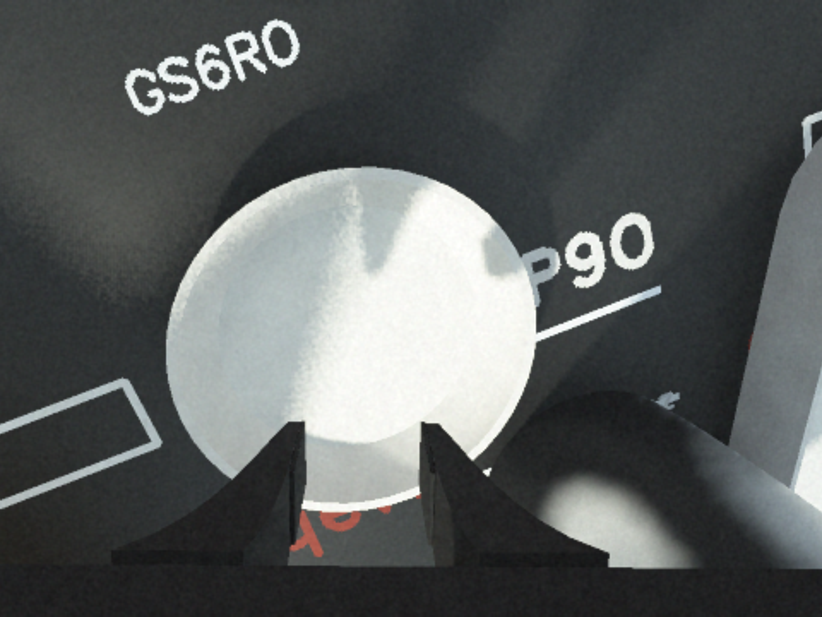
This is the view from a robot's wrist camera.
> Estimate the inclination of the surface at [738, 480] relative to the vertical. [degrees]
3 deg
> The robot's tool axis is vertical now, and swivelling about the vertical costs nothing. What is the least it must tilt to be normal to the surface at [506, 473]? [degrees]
83 deg
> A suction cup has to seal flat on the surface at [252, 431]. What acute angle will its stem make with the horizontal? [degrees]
40 deg
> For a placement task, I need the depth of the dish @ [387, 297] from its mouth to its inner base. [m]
0.014 m
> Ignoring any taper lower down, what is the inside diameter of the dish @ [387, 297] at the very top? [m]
0.087 m
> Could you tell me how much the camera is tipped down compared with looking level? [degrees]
65 deg
